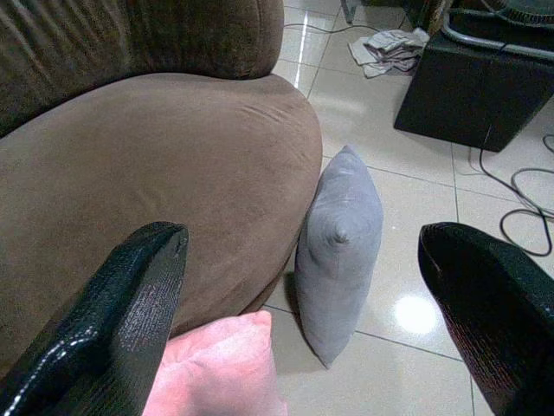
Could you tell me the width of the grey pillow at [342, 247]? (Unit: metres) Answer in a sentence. In reality, the grey pillow at [342, 247] is 0.136 metres wide.
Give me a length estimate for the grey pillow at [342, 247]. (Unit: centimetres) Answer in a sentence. The object referred to as the grey pillow at [342, 247] is roughly 41.0 centimetres long.
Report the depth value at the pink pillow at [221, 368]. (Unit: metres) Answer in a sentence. From the viewpoint of this photo, the pink pillow at [221, 368] is 0.439 metres away.
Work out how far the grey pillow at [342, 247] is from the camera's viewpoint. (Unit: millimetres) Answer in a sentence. The distance from the camera to the grey pillow at [342, 247] is 531 millimetres.
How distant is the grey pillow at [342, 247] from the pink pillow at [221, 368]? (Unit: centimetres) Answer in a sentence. The distance from the pink pillow at [221, 368] to the grey pillow at [342, 247] is 23.7 centimetres.
